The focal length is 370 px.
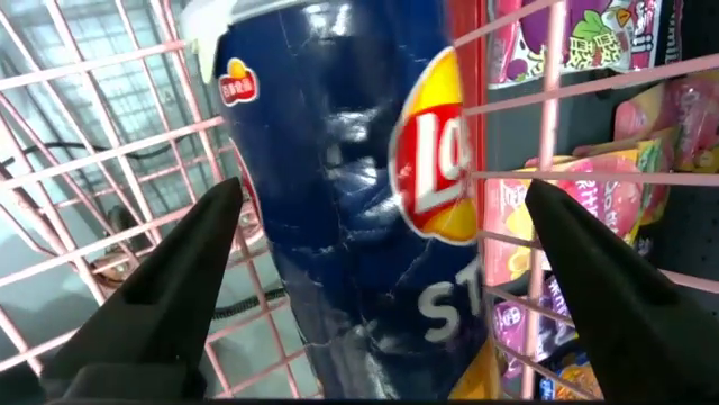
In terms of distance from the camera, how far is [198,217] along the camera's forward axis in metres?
0.106

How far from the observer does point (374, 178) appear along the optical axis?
83mm

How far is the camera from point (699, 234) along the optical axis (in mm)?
418

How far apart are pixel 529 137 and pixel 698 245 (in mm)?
309

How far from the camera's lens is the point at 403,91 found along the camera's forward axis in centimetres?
7.8

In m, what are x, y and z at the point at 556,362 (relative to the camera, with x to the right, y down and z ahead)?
(0.217, 0.171, 0.404)

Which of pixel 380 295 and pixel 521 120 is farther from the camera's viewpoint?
pixel 521 120

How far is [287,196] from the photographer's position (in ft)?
0.289

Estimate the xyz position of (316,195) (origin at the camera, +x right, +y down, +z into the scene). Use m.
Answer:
(-0.010, -0.003, 0.085)

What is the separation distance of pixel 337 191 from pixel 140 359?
5.1 centimetres

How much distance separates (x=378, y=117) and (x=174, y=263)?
0.203ft

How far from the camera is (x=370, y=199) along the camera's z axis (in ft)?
0.276

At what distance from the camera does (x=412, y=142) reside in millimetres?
82

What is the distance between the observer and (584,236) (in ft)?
0.325

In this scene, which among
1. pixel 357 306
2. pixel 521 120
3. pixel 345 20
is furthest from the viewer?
pixel 521 120

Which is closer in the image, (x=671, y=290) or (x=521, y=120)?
(x=671, y=290)

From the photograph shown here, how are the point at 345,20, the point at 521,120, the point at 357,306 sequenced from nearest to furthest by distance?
the point at 345,20, the point at 357,306, the point at 521,120

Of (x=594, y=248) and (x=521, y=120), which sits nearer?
(x=594, y=248)

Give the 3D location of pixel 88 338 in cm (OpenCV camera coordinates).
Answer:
(-5.3, 2.5, 7.1)

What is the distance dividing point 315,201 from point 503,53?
0.197 meters

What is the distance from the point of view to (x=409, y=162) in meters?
0.083

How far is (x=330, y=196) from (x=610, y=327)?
73mm
